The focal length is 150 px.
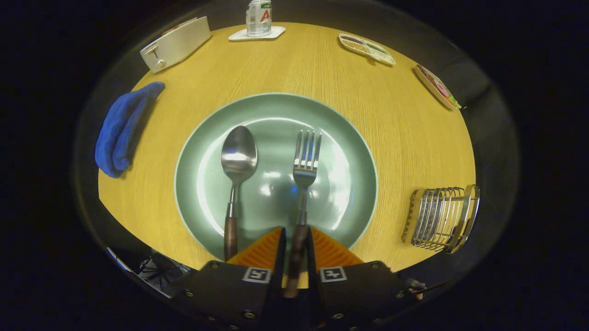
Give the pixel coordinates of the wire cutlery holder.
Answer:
(441, 218)

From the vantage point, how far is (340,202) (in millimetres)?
152

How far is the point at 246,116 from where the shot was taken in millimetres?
146

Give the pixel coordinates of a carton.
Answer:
(259,17)

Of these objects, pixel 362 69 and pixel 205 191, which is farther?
pixel 362 69

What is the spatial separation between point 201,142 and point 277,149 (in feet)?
0.277

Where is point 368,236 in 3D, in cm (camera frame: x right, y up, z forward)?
(9.0, -10.2, 15.7)

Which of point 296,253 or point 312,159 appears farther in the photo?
point 312,159

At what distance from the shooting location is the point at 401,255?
15.3 cm

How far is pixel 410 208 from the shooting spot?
0.168 metres

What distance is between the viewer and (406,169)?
18.1 cm

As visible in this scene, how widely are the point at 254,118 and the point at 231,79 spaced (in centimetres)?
10.9

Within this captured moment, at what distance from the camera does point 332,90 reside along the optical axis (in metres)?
0.188

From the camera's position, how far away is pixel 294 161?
15.5 cm

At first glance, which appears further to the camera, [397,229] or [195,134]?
[397,229]

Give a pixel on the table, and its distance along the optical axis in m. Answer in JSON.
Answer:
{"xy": [395, 138], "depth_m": 0.188}

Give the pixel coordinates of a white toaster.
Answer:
[175, 43]

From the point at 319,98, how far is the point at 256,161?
0.129m

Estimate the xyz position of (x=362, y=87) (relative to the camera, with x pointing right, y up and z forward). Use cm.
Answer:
(10.8, 15.8, 19.8)

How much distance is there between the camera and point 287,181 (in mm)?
152

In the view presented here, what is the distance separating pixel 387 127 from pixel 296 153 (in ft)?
0.502

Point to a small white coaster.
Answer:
(239,35)

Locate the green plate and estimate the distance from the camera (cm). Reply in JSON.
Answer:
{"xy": [276, 108], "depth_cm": 14.9}
